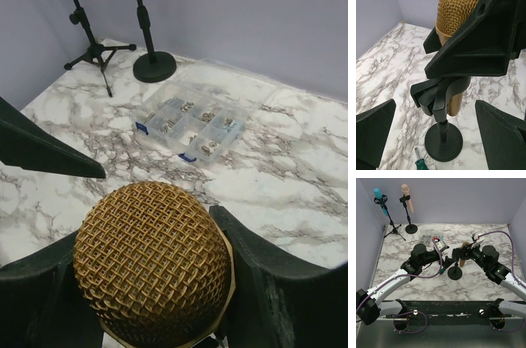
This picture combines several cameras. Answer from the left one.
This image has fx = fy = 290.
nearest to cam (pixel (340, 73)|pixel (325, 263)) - pixel (325, 263)
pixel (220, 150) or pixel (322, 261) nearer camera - pixel (322, 261)
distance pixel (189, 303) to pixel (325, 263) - 16.1 inches
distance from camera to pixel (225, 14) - 23.0 inches
